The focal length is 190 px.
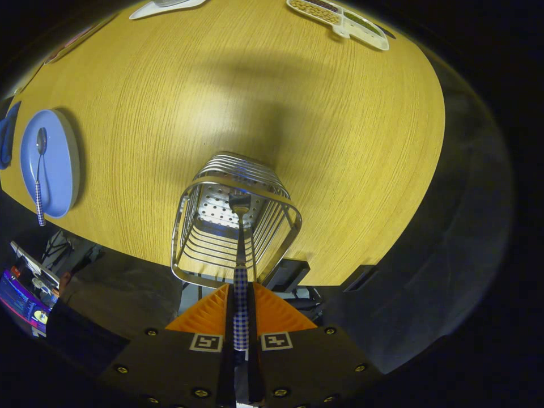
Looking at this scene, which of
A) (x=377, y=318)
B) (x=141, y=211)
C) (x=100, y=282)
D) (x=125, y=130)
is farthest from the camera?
(x=377, y=318)

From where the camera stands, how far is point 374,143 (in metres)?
0.205

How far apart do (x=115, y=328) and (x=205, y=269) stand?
0.256 meters

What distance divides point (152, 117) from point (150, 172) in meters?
0.077

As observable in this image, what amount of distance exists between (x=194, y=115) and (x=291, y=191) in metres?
0.150

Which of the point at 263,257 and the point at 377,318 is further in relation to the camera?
the point at 377,318

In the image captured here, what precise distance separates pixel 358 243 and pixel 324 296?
99.0 cm

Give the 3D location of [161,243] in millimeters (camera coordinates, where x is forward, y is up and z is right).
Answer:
(238, -69, -165)

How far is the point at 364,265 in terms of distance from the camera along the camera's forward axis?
0.330 m

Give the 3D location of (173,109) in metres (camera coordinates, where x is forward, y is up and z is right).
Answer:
(0.156, 0.121, -0.100)

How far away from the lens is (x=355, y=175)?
226 mm

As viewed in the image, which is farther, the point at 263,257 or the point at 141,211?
the point at 263,257

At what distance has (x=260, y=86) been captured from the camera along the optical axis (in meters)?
0.159

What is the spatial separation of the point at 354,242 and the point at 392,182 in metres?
0.131

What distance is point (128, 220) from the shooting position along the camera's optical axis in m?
0.210

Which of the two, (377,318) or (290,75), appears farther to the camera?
(377,318)

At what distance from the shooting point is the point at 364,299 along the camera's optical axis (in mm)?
694

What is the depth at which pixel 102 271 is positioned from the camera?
1.023 ft

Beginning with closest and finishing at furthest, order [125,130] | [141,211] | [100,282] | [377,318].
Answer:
1. [125,130]
2. [141,211]
3. [100,282]
4. [377,318]

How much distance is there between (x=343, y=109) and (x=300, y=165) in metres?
0.096

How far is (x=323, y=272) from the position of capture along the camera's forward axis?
12.63 inches

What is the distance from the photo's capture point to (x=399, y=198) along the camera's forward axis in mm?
256

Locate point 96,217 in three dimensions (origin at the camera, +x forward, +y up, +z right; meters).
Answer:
(0.197, -0.021, -0.276)
